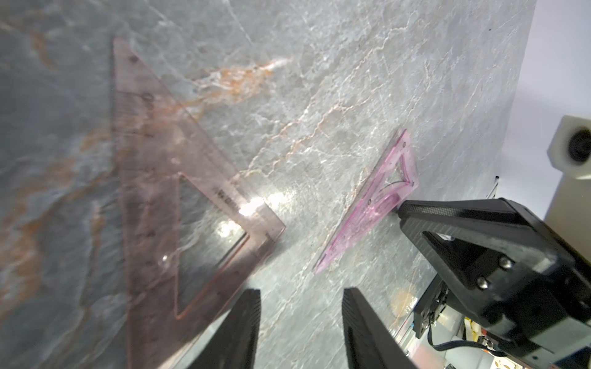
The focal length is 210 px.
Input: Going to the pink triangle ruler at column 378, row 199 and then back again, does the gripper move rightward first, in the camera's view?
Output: yes
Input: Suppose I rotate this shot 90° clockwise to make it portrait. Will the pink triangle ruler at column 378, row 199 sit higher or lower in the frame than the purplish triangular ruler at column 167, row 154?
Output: lower
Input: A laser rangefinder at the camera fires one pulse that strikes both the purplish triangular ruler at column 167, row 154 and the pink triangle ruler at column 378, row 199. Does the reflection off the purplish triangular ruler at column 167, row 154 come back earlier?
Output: yes
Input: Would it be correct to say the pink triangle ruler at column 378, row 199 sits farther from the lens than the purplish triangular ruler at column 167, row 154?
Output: yes
